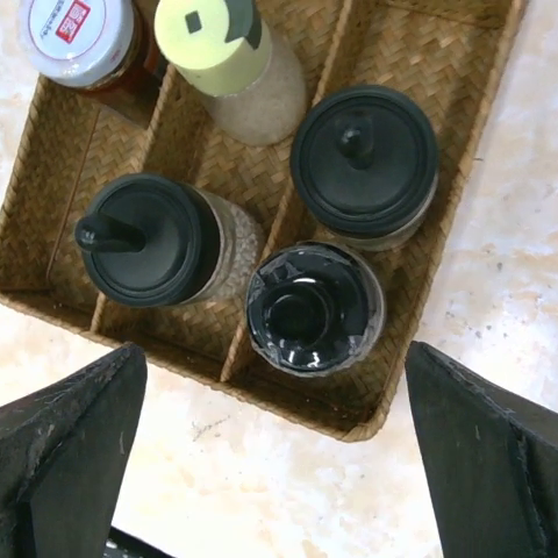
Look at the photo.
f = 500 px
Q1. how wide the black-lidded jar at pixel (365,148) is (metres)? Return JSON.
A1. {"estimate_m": 0.064}

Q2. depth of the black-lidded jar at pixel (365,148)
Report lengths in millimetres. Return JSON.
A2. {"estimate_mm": 172}

